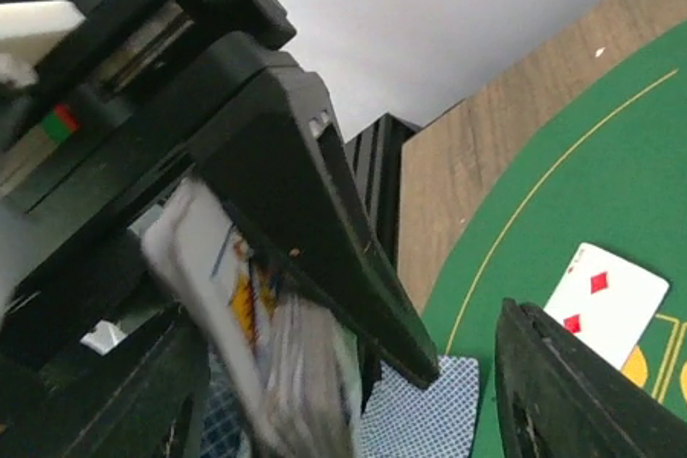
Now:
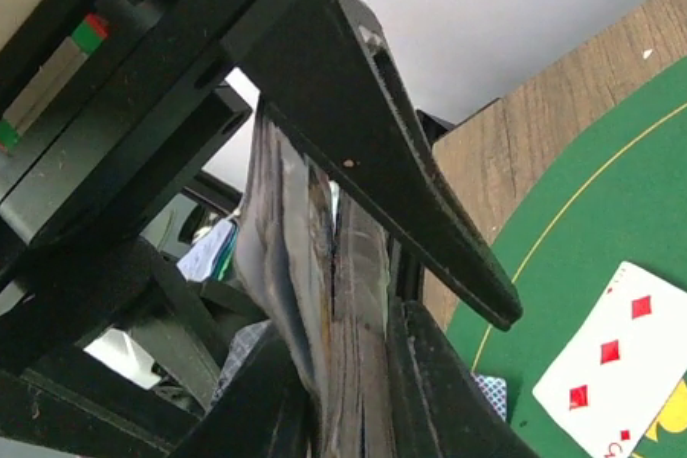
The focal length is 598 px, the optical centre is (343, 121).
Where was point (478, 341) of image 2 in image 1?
[452, 322]
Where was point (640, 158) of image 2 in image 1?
[595, 147]
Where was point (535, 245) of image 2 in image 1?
[501, 233]
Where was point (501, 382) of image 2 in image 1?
[473, 361]
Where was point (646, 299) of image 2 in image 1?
[603, 275]
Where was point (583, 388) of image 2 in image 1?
hidden
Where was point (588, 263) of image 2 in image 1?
[550, 246]
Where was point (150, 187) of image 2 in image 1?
moved
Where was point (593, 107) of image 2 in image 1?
[551, 103]
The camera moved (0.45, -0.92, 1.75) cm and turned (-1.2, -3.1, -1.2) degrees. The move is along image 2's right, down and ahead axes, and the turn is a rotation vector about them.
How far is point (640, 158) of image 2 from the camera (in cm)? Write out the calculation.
In image 1: (595, 147)
Lens distortion: small
Corrected for the turn = (595, 147) rotated by (1.2, 3.1, 1.2) degrees = (633, 141)
Parallax in y = 141 - 158 = -17 px
Pixels from centre = 141 - 121 = 20 px
Depth = (focal length * move down - pixels from centre * move ahead) / parallax = (598 * (-0.92) - 20 * 1.75) / (-17) = (-550.16 - 35) / (-17) = -585.16 / (-17) = 34.4 cm
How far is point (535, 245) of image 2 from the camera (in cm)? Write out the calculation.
In image 1: (501, 233)
Lens distortion: small
Corrected for the turn = (501, 233) rotated by (1.2, 3.1, 1.2) degrees = (533, 225)
Parallax in y = 225 - 245 = -20 px
Pixels from centre = 225 - 121 = 104 px
Depth = (focal length * move down - pixels from centre * move ahead) / parallax = (598 * (-0.92) - 104 * 1.75) / (-20) = (-550.16 - 182) / (-20) = -732.16 / (-20) = 36.6 cm
